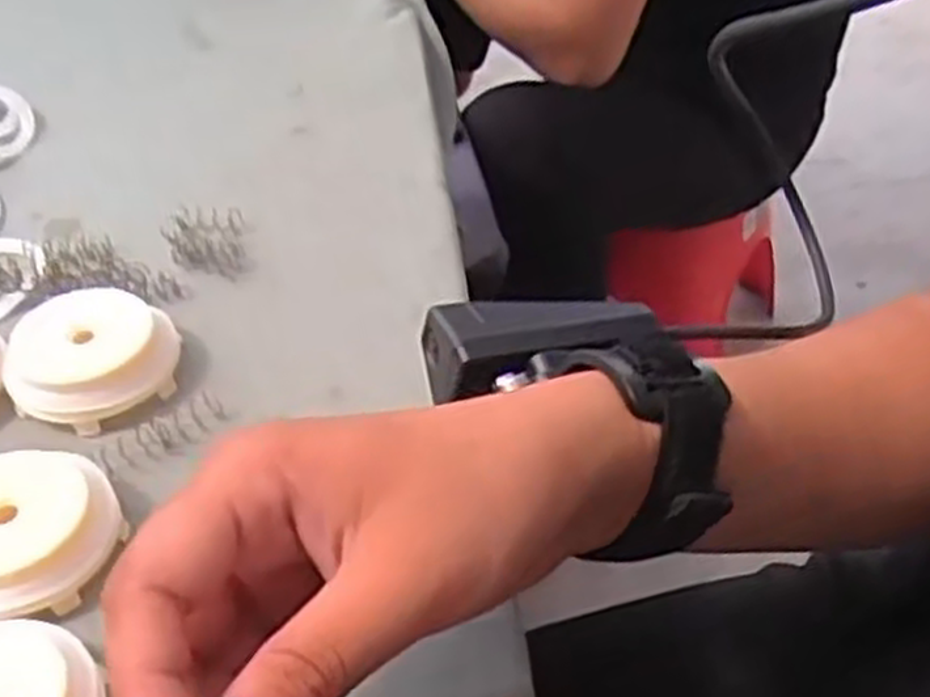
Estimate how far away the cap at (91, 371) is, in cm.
36.5
